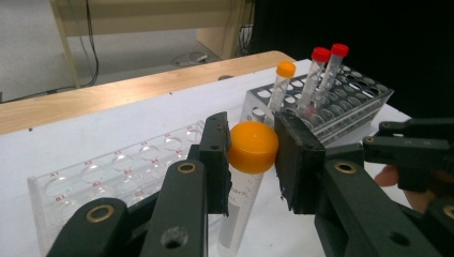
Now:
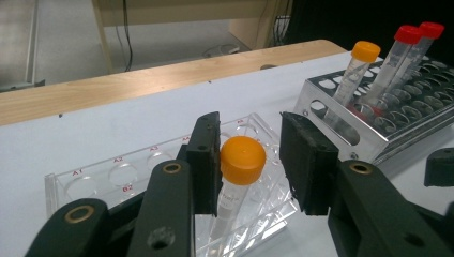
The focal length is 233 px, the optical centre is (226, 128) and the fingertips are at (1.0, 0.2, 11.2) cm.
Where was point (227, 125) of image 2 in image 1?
[178, 132]
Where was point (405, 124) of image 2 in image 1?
[320, 124]
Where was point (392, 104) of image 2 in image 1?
[313, 108]
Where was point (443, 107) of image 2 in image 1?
[352, 109]
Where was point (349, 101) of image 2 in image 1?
[281, 107]
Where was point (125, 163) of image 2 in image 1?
[94, 165]
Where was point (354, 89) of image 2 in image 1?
[282, 98]
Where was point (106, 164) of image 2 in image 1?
[78, 167]
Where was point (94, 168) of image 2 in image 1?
[68, 170]
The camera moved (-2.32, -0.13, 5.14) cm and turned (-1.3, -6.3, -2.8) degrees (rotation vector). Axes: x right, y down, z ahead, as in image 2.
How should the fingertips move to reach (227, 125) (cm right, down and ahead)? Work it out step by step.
Same point in image 1: (178, 132)
Lens distortion: small
Without the rotation = (178, 132) rotated by (1.3, 6.3, 2.8) degrees = (204, 125)
Parallax in x = 204 - 227 = -23 px
Pixels from centre = 204 - 226 = -22 px
Depth = (focal length * move right - pixels from centre * move ahead) / parallax = (233 * (-2.32) - (-22) * 5.14) / (-23) = (-540.56 - (-113.08)) / (-23) = -427.48 / (-23) = 18.6 cm
Right of the camera = (x - centre x) * depth / focal length = (227 - 226) * 18.6 / 233 = 0.1 cm
Down from the camera = (y - centre y) * depth / focal length = (125 - 128) * 18.6 / 233 = -0.2 cm
Offset = (right, down, depth) - fingertips = (0.1, -0.2, 18.6) - (1.0, 0.2, 11.2) = (-0.9, -0.4, 7.4) cm
Would closing now pinch that exact spot? no
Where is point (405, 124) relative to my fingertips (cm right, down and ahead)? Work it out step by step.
Same point in image 1: (320, 124)
Lens distortion: small
Without the rotation = (320, 124) rotated by (1.3, 6.3, 2.8) degrees = (352, 124)
Parallax in x = 352 - 405 = -53 px
Pixels from centre = 352 - 226 = 126 px
Depth = (focal length * move right - pixels from centre * move ahead) / parallax = (233 * (-2.32) - 126 * 5.14) / (-53) = (-540.56 - 647.64) / (-53) = -1188.2 / (-53) = 22.4 cm
Right of the camera = (x - centre x) * depth / focal length = (405 - 226) * 22.4 / 233 = 17.2 cm
Down from the camera = (y - centre y) * depth / focal length = (124 - 128) * 22.4 / 233 = -0.4 cm
Offset = (right, down, depth) - fingertips = (17.2, -0.4, 22.4) - (1.0, 0.2, 11.2) = (16.2, -0.6, 11.2) cm
Would closing now pinch that exact spot? no
